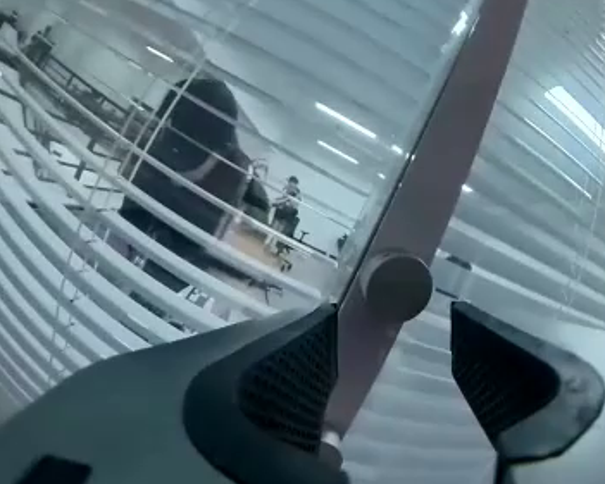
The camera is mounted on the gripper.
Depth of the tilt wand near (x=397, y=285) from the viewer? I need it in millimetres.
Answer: About 101 millimetres.
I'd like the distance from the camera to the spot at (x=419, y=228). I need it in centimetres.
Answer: About 12.2 centimetres.
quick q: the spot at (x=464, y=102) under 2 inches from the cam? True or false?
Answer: False.
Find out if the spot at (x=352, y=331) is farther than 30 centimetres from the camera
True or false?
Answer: False.
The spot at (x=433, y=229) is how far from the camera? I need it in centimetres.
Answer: About 12.2 centimetres.
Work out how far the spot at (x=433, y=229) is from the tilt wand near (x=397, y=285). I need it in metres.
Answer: About 0.043 metres.
